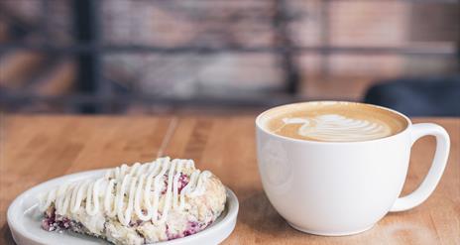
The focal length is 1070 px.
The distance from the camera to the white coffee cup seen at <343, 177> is 715 mm.
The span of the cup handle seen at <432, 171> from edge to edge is 30 mm.
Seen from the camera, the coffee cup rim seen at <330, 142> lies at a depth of 710 mm.
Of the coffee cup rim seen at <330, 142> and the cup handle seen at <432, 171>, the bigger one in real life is the coffee cup rim.
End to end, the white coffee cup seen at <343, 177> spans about 124 mm.
